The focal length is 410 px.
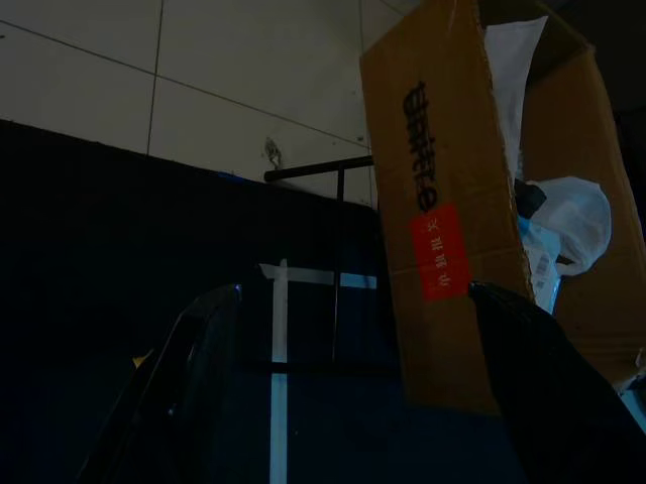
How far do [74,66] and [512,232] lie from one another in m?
0.805

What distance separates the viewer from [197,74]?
34.89 inches

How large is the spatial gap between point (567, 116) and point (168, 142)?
72.0 centimetres

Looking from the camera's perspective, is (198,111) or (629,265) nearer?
(629,265)

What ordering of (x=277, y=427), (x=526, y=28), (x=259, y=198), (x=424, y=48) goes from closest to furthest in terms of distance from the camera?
(x=526, y=28) → (x=424, y=48) → (x=277, y=427) → (x=259, y=198)

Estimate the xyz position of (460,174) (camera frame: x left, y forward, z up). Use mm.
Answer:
(-148, 430, 70)

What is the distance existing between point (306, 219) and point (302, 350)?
300mm

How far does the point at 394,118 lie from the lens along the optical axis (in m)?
0.513

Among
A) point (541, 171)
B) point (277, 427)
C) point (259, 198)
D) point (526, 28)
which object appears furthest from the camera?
point (259, 198)

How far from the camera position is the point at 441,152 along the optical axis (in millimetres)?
451

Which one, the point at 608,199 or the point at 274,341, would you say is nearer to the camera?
the point at 608,199

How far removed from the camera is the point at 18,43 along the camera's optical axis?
70.7 centimetres

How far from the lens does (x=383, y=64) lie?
0.532m

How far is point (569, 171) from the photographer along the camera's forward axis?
615 mm

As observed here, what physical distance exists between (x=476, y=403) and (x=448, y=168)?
0.821 feet

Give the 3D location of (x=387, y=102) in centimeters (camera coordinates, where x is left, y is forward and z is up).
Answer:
(-8.5, 52.4, 18.0)

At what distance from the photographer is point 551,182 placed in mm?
588

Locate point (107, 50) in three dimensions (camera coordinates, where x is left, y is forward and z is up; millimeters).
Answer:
(422, 793, 375)

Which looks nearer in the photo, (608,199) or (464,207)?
(464,207)

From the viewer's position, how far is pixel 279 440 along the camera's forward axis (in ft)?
2.609

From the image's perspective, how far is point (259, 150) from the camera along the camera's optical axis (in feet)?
3.066

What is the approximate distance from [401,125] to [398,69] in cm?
7.4

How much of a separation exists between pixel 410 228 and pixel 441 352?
0.147m
